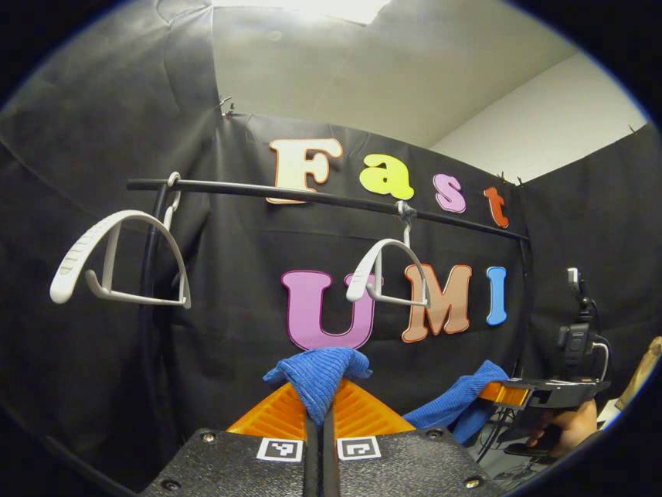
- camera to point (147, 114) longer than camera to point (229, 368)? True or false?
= false
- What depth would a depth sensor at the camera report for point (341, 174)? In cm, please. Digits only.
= 83.1
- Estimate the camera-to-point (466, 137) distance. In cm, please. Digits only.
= 179.2
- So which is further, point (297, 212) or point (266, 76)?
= point (266, 76)
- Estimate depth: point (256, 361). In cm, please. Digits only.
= 58.7
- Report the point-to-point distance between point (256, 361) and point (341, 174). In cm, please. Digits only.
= 73.1
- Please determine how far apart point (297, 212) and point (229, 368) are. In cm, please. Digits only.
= 55.3
